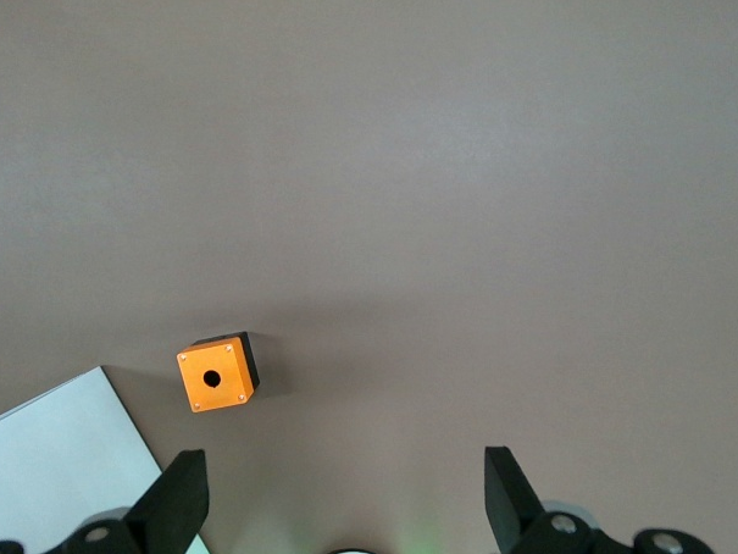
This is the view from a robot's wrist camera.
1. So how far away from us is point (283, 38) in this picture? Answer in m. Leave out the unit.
0.581
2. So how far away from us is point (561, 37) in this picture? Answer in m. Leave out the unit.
0.567
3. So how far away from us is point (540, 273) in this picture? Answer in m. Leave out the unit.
0.611
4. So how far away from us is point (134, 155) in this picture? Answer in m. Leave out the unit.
0.610
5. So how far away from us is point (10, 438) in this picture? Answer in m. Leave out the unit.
0.468
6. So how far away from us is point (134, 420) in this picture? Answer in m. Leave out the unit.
0.664
